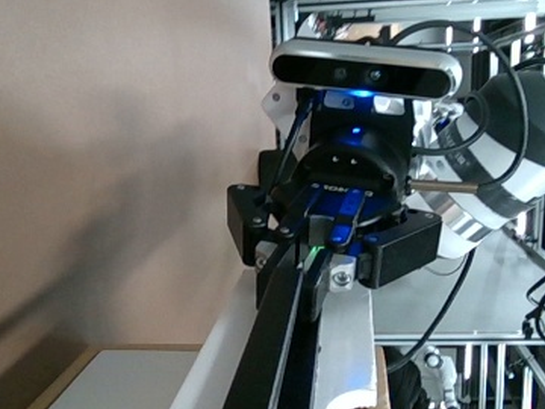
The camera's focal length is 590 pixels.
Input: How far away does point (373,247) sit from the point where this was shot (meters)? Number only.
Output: 0.304
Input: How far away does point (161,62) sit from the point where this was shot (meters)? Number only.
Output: 0.602
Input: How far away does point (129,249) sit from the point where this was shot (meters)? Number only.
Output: 0.505
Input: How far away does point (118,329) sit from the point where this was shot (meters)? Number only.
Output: 0.478
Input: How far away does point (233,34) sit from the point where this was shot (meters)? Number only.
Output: 0.966
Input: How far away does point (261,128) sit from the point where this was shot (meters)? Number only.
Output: 1.235
